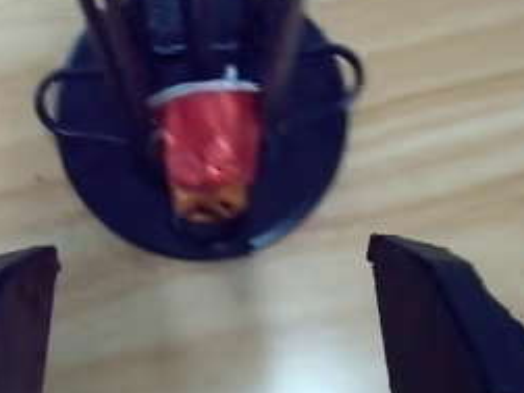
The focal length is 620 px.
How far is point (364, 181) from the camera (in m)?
0.234
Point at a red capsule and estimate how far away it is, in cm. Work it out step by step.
Location: (208, 148)
Edges: (161, 157), (261, 138)
Apparent size = √((261 − 161)² + (157 − 138)²) = 102 px
True size ≈ 3.1 cm
Distance = focal length × true size / apparent size = 620 × 3.1 / 102 = 18.8 cm
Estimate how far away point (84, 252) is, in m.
0.231
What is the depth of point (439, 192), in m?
0.233
